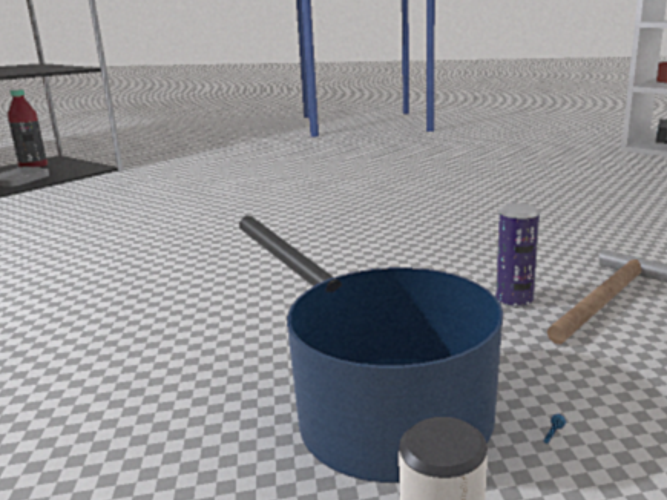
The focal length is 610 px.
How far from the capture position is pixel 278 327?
2.614 ft

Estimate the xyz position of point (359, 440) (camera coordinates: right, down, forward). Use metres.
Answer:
(0.023, 0.158, 0.516)

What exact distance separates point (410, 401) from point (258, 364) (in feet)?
0.89

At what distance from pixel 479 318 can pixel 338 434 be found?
0.19 metres

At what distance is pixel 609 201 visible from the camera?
3.961ft

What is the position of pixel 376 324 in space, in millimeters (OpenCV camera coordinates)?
(48, 83, 683)

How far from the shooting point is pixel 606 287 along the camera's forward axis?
0.78 meters

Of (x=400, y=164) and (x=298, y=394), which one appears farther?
(x=400, y=164)

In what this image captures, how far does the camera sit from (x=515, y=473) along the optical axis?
51.9 cm

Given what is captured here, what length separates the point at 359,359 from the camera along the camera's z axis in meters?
0.69

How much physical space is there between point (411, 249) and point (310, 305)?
42.5 cm

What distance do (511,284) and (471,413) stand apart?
0.31 metres

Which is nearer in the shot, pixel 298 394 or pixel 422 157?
pixel 298 394

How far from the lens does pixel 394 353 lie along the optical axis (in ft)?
2.29

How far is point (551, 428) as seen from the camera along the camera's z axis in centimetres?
55.3

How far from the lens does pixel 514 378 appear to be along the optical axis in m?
0.65
